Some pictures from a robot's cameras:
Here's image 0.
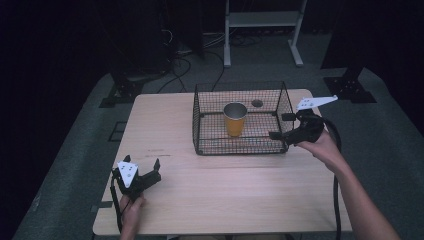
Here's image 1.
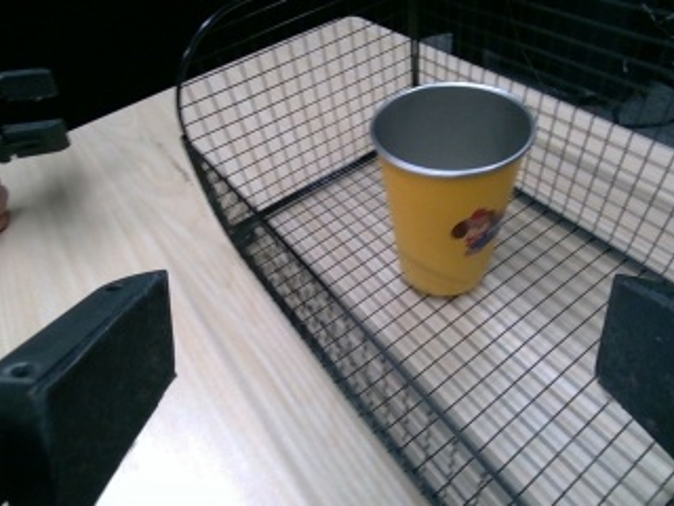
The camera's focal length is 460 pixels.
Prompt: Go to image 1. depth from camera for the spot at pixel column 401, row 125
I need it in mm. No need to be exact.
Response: 279 mm

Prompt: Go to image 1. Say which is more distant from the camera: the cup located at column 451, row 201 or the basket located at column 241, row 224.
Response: The basket

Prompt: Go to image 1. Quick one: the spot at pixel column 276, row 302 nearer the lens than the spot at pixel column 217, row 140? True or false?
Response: True

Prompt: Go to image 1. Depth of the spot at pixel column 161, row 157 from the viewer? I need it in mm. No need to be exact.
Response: 476 mm

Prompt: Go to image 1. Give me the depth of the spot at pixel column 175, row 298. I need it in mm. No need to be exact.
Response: 344 mm

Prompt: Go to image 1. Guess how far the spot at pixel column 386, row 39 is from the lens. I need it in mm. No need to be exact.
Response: 589 mm

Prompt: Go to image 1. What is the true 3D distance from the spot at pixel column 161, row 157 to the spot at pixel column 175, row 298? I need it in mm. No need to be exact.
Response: 198 mm

